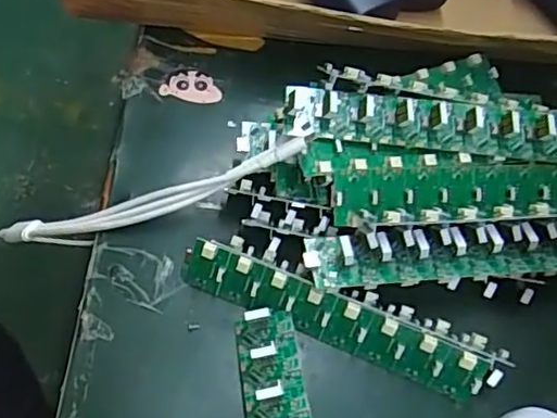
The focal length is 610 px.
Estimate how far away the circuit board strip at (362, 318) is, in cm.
31.6
